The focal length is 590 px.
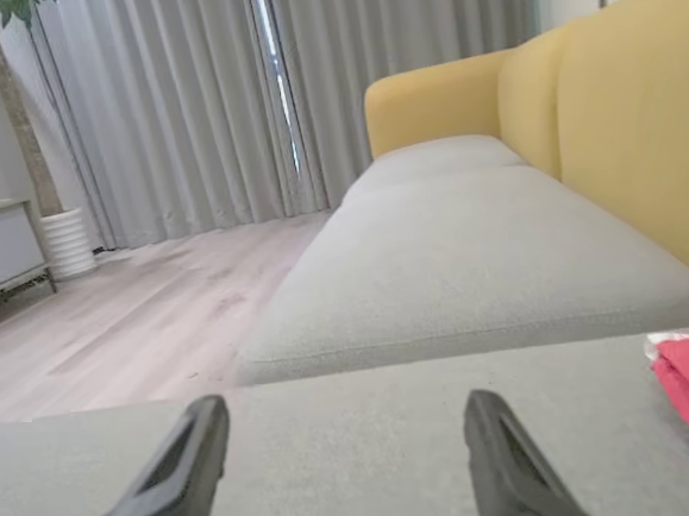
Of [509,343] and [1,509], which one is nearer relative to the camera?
[1,509]

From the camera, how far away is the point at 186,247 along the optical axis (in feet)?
11.505

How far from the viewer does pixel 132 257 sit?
3.642 m

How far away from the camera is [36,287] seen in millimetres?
3282

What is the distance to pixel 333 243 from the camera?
1.059 meters

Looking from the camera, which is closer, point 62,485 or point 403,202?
point 62,485

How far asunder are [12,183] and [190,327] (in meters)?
2.036

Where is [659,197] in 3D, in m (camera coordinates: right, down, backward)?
(0.440, -0.082, -0.847)

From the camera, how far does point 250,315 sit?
1.966 meters

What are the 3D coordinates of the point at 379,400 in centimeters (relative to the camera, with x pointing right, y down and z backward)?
(2.4, 9.9, -40.2)

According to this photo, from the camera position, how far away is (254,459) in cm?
34.9

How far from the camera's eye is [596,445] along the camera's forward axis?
302 mm

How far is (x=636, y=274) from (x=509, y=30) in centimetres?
318.6

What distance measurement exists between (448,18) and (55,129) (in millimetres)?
2529

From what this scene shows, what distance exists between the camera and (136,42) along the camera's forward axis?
3795mm

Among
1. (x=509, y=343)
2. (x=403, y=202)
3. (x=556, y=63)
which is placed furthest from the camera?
(x=556, y=63)

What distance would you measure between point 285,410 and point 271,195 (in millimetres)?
3543

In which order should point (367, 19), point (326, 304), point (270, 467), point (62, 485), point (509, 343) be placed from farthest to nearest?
point (367, 19) > point (326, 304) > point (509, 343) > point (62, 485) > point (270, 467)

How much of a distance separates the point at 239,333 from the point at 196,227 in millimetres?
2340

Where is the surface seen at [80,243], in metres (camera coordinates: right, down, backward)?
(-1.498, -0.081, -3.367)

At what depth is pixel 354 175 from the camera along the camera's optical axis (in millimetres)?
3793

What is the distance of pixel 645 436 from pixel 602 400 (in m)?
0.047

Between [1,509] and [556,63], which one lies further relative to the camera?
[556,63]
